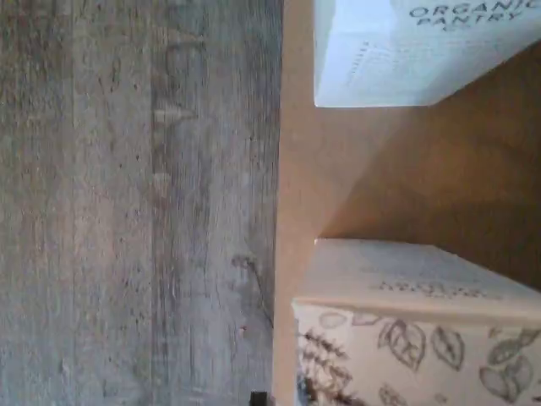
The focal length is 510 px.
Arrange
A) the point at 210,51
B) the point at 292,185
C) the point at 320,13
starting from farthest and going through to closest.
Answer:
the point at 210,51 > the point at 292,185 > the point at 320,13

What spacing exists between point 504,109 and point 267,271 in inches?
7.21

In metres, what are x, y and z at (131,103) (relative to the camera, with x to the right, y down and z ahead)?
(-0.102, -0.076, 0.357)

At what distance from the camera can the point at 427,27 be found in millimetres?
128

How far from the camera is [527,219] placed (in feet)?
0.925

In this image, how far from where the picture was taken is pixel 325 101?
0.266 m

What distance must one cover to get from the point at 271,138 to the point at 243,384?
0.177 metres

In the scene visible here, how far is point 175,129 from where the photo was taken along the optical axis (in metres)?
0.358

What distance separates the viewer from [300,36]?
0.281 meters

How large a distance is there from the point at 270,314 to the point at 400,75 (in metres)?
0.219

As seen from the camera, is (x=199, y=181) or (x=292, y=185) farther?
(x=199, y=181)

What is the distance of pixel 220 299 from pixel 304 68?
17.3cm

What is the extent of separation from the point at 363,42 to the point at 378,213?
0.495ft

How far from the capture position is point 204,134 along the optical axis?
0.357 meters

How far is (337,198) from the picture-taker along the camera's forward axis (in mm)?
287

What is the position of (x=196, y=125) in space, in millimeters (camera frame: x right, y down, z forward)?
(-57, -61, 357)

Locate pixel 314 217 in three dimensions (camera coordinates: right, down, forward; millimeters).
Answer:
(21, 3, 288)

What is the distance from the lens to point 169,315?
14.38 inches

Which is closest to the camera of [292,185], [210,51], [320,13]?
[320,13]

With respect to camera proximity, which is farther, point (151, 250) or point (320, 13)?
point (151, 250)

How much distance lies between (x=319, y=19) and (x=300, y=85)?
8.4 centimetres

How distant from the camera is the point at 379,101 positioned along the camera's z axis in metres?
0.260

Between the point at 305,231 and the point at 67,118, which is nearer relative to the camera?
the point at 305,231
